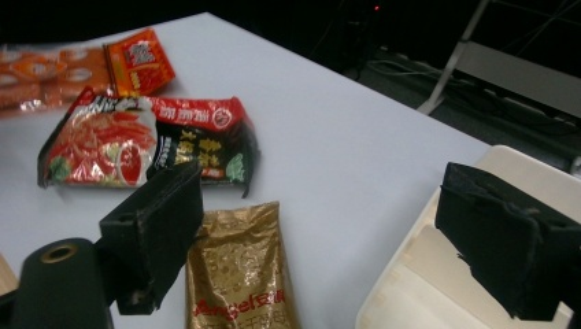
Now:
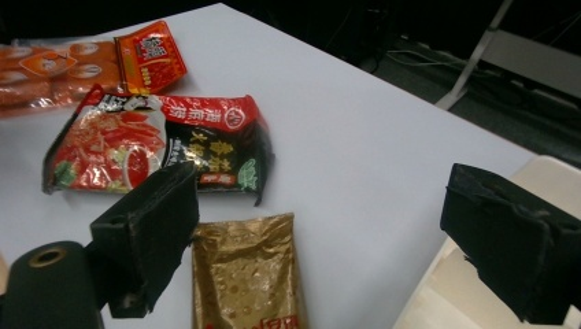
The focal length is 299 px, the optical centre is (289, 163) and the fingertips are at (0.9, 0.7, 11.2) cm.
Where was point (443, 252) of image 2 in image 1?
[413, 232]
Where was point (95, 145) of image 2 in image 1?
[88, 143]
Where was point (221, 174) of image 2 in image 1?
[210, 169]
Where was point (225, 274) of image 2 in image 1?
[216, 257]
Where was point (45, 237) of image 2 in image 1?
[41, 229]
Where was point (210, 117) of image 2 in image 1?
[198, 117]
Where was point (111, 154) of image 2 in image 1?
[104, 150]
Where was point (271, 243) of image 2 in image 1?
[258, 228]
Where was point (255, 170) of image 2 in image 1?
[242, 164]
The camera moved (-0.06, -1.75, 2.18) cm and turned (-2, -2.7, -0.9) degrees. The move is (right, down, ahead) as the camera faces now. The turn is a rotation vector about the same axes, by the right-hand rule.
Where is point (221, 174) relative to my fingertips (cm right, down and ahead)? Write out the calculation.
Match in image 1: (210, 169)
Lens distortion: small
With the camera's turn undone = (210, 169) rotated by (2, 2.7, 0.9) degrees = (225, 157)
Parallax in y = 157 - 174 = -17 px
Pixels from centre = 157 - 163 = -6 px
Depth = (focal length * move down - pixels from centre * move ahead) / parallax = (299 * (-1.75) - (-6) * 2.18) / (-17) = (-523.25 - (-13.08)) / (-17) = -510.17 / (-17) = 30.0 cm
Right of the camera = (x - centre x) * depth / focal length = (221 - 289) * 30.0 / 299 = -6.8 cm
Down from the camera = (y - centre y) * depth / focal length = (174 - 163) * 30.0 / 299 = 1.1 cm
Offset = (right, down, depth) - fingertips = (-6.8, 1.1, 30.0) - (0.9, 0.7, 11.2) = (-7.7, 0.4, 18.8) cm
Would closing now pinch that exact spot? no
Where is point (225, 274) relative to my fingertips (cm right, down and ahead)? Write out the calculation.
Match in image 1: (216, 257)
Lens distortion: small
With the camera's turn undone = (216, 257) rotated by (2, 2.7, 0.9) degrees = (230, 244)
Parallax in y = 244 - 274 = -30 px
Pixels from centre = 244 - 163 = 81 px
Depth = (focal length * move down - pixels from centre * move ahead) / parallax = (299 * (-1.75) - 81 * 2.18) / (-30) = (-523.25 - 176.58) / (-30) = -699.83 / (-30) = 23.3 cm
Right of the camera = (x - centre x) * depth / focal length = (225 - 289) * 23.3 / 299 = -5.0 cm
Down from the camera = (y - centre y) * depth / focal length = (274 - 163) * 23.3 / 299 = 8.6 cm
Offset = (right, down, depth) - fingertips = (-5.0, 8.6, 23.3) - (0.9, 0.7, 11.2) = (-5.9, 7.9, 12.1) cm
Would closing now pinch that exact spot? no
